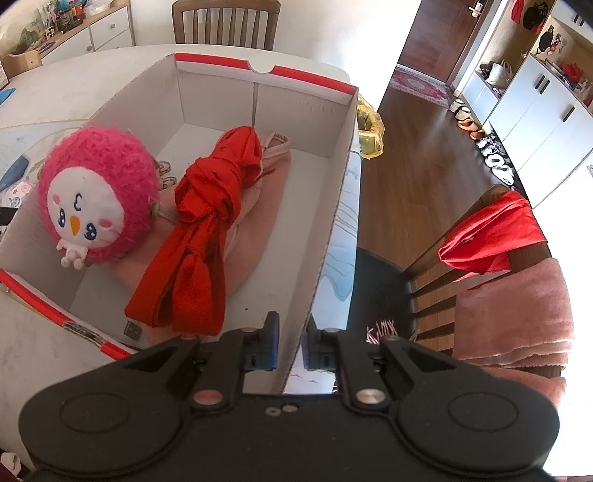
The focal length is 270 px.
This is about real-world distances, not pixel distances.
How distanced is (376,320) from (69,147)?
0.629 metres

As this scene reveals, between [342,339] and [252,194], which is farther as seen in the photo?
[252,194]

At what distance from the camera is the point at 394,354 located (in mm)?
74

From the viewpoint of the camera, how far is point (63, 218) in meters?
0.132

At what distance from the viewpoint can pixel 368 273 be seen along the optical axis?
2.162ft

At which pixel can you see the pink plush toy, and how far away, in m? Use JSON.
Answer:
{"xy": [96, 193], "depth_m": 0.133}

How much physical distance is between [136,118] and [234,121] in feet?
0.396

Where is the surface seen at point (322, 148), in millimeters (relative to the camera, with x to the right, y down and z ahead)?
(38, -123, 307)

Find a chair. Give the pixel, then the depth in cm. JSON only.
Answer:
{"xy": [381, 290], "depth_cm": 64.2}

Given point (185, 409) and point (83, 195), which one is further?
point (83, 195)

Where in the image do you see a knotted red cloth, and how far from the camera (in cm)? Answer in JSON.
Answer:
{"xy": [208, 230], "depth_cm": 16.8}

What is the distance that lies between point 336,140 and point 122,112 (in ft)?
0.745

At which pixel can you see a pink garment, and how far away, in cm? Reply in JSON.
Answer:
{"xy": [259, 208], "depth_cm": 26.5}

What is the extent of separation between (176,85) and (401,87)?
2.393m

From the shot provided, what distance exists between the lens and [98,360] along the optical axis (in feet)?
0.608

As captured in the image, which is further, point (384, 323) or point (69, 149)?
point (384, 323)

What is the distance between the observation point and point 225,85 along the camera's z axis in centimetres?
25.6

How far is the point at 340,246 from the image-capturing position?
27.2 cm

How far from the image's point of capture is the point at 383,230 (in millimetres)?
1216

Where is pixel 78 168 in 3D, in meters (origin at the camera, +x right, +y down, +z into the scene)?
(-0.129, -0.052, 0.126)

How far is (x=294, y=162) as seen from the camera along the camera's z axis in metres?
0.310
